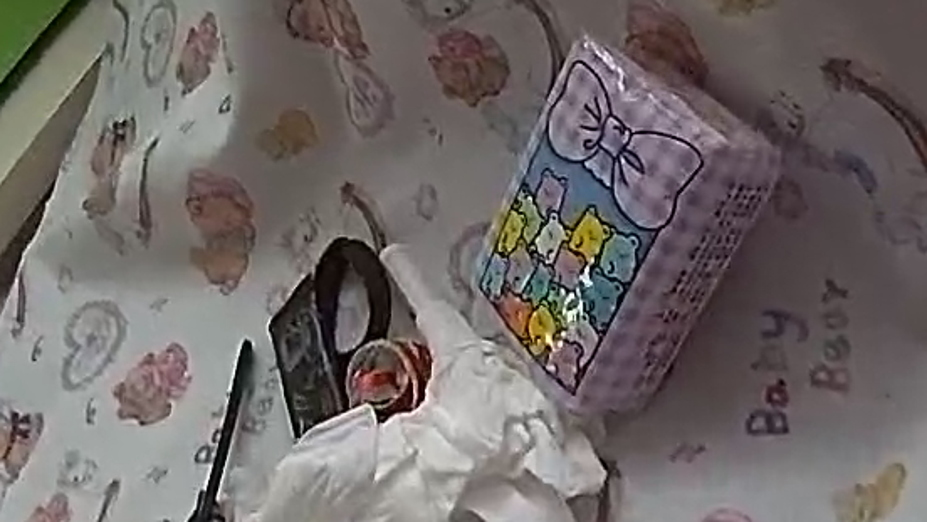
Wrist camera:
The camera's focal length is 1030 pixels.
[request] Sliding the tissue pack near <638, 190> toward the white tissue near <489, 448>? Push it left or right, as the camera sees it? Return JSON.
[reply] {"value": "left"}
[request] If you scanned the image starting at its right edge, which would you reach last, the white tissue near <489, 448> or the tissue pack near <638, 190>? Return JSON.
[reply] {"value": "the white tissue"}
